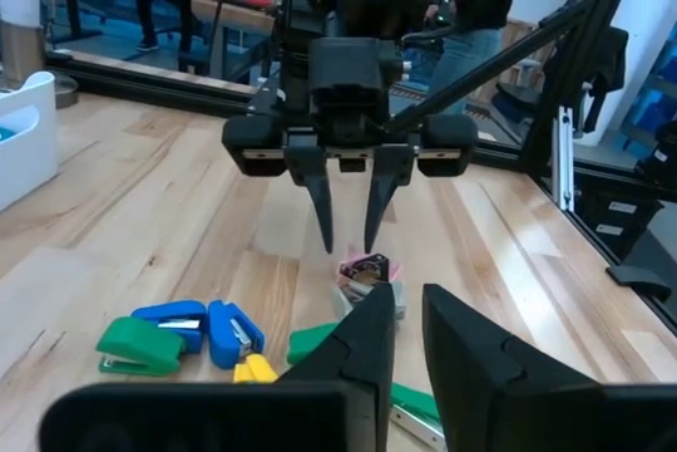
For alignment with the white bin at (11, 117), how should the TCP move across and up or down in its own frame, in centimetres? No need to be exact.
28 centimetres left, 3 centimetres up.
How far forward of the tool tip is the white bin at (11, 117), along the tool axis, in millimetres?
210 millimetres.
